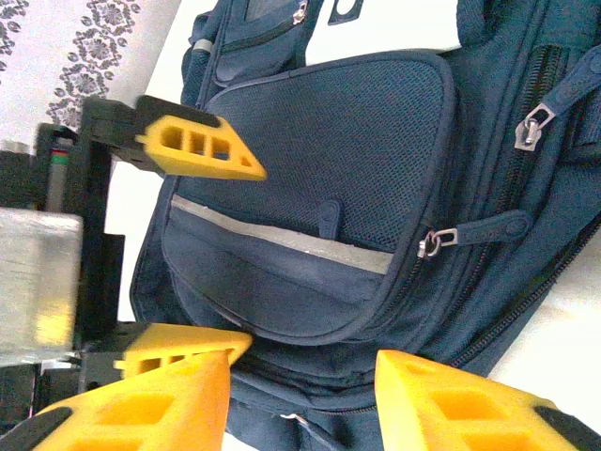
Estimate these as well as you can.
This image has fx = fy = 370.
Work out how far the zip pulls at (430, 242) is from the camera's viewpoint.
1: 10 cm
2: 26 cm
3: 16 cm
4: 6 cm
Answer: 3
What distance is pixel (500, 287) from the camera at?
1: 28 cm
2: 48 cm
3: 16 cm
Answer: 3
The zip pulls at (430, 242) is how far from pixel (222, 334)?
1: 12 cm
2: 28 cm
3: 42 cm
4: 18 cm
Answer: 1
